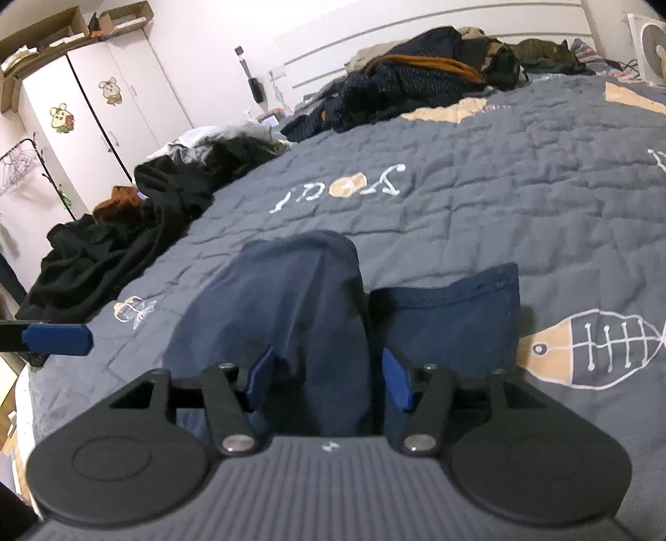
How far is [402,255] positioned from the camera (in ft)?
0.893

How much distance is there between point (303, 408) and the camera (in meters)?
0.122

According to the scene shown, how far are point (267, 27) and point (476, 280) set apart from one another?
206.7cm

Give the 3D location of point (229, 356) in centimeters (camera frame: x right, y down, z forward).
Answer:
(-4.7, 3.7, 13.9)

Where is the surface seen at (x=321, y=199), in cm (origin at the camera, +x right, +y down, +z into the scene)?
(-1.1, -11.1, 42.5)

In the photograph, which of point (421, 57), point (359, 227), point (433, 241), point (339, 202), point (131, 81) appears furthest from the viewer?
point (131, 81)

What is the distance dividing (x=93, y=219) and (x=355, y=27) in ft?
4.970

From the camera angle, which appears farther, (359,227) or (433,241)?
(359,227)

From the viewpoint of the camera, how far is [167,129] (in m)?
2.058

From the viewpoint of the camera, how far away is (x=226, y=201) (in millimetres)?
605

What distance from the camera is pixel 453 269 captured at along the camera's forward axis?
0.229 metres

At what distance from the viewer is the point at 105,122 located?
1581 millimetres

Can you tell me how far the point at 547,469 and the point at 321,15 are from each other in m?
1.912

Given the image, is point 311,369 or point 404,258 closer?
point 311,369

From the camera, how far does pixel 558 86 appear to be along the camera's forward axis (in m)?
0.513

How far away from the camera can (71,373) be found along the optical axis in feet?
1.139

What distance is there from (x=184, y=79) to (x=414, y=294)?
105.69 inches

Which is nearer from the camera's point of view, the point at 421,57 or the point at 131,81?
the point at 421,57

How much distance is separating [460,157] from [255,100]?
6.354 feet

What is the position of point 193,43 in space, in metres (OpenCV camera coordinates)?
(-1.021, -1.774, 1.660)

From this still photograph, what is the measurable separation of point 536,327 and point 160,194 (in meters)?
0.642

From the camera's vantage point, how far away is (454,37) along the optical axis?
2.106 feet

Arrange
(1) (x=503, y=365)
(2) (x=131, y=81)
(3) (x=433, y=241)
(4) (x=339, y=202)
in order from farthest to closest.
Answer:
1. (2) (x=131, y=81)
2. (4) (x=339, y=202)
3. (3) (x=433, y=241)
4. (1) (x=503, y=365)
